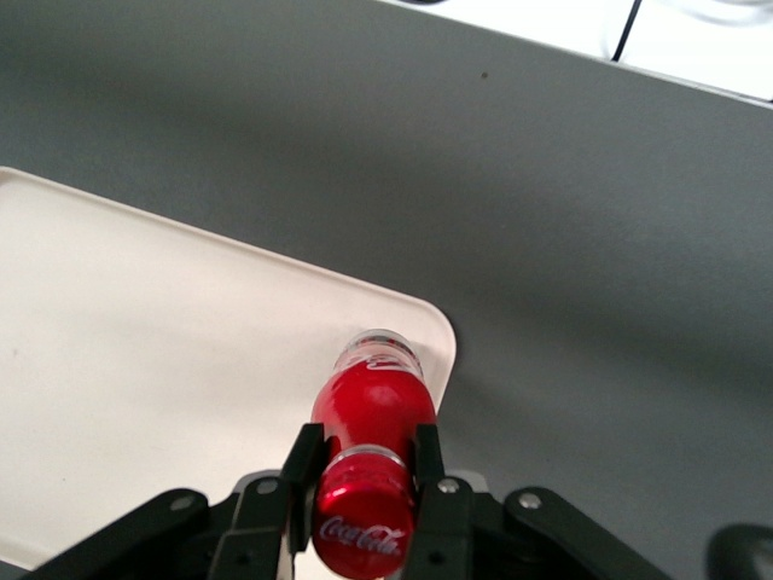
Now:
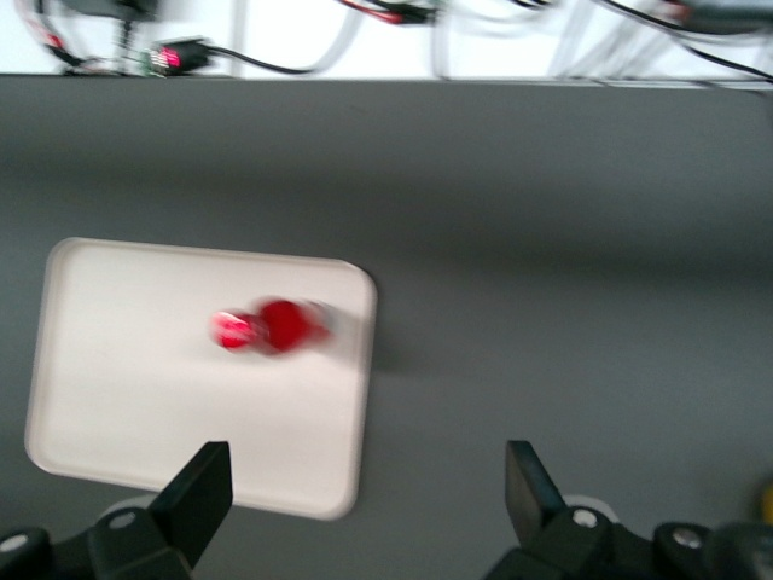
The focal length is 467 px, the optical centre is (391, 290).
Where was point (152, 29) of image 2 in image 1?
out of view
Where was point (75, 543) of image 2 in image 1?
on the gripper
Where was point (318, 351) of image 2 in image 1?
hidden
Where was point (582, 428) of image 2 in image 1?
out of view
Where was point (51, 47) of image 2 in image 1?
out of view
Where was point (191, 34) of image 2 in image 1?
out of view
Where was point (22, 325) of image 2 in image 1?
out of view
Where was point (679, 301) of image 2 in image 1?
out of view
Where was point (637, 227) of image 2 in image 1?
out of view
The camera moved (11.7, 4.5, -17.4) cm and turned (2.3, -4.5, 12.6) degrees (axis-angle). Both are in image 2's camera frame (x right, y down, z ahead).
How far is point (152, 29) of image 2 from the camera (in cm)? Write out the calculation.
Match in image 1: out of view, so can't triangulate
Depth by eye ~ 53.9 cm
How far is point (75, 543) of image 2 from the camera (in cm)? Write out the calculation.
Match in image 1: it moves with the camera, so can't triangulate
Depth by eye ~ 9.9 cm
